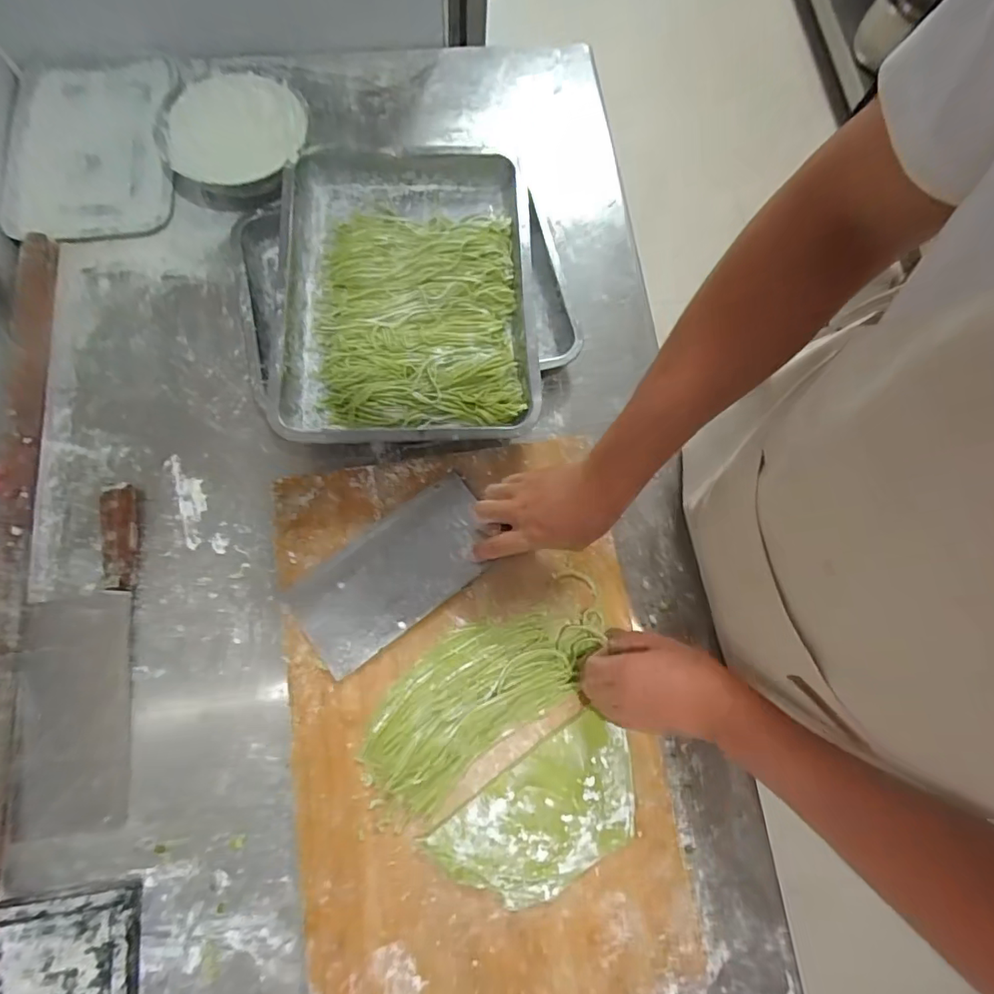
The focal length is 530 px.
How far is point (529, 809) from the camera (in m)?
0.52
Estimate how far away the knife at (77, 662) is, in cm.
54.8
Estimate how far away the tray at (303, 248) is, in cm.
61.8
